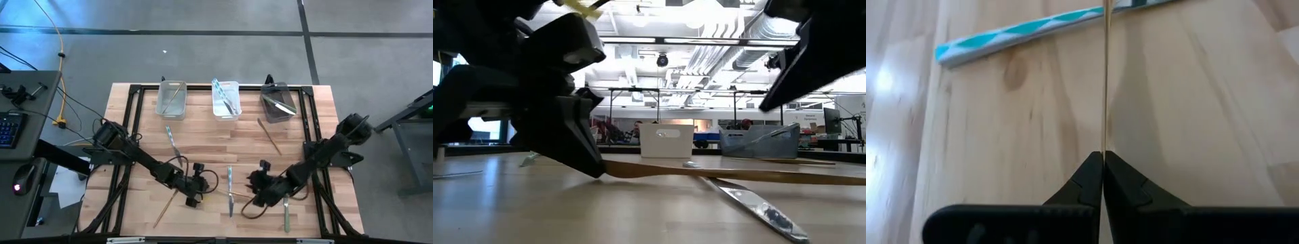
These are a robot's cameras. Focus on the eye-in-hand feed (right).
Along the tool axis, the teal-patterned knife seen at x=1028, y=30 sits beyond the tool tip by 58mm.
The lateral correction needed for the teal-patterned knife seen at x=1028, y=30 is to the left.
